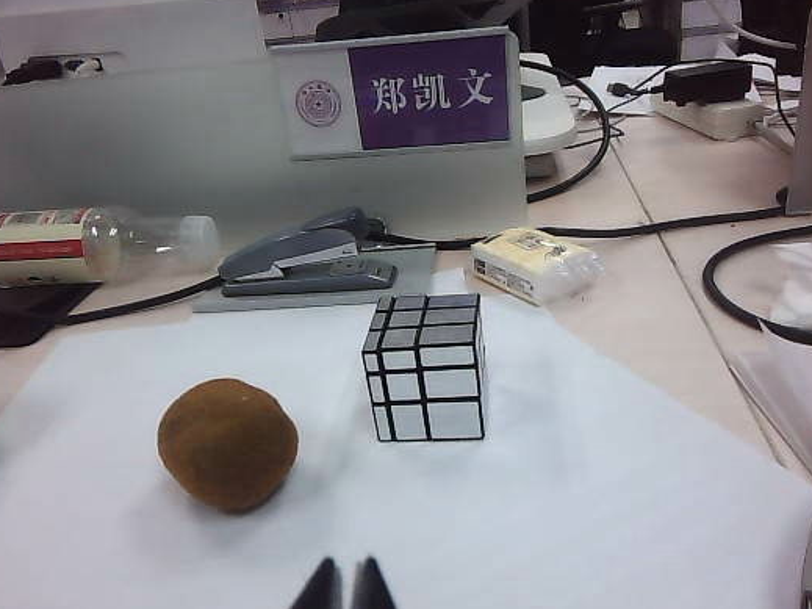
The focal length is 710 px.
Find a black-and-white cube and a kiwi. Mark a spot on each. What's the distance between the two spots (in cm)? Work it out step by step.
Black-and-white cube: pixel (424, 365), depth ≈ 35.4 cm
Kiwi: pixel (229, 445), depth ≈ 32.8 cm
Gap across the image ≈ 9.7 cm
Depth gap = 35.4 − 32.8 = 2.6 cm
Straight-line distance = √(gap across the image² + depth gap²) = √(9.7² + 2.6²) = 10.0 cm
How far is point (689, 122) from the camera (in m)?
0.819
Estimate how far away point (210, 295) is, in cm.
56.6
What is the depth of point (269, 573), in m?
0.310
